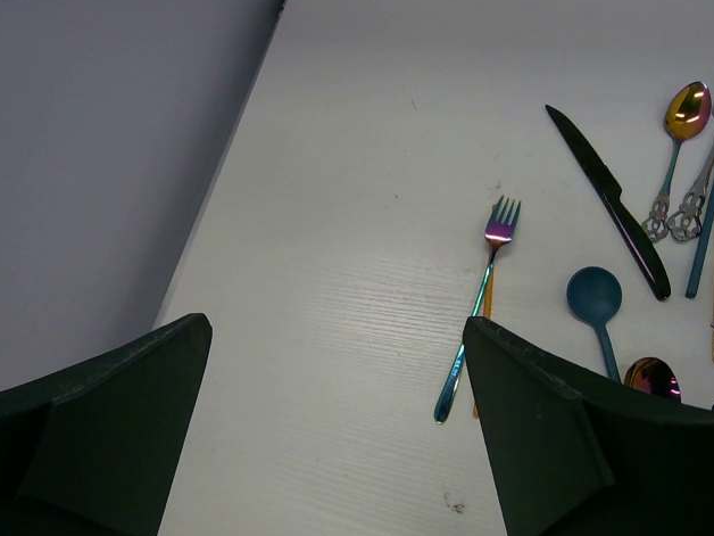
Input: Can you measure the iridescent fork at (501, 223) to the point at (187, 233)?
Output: The direct distance between the iridescent fork at (501, 223) and the point at (187, 233) works out to 326 mm.
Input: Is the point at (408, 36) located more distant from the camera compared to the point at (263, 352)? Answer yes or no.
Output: yes
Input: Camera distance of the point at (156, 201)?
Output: The z-distance from the camera to the point at (156, 201) is 434 mm.
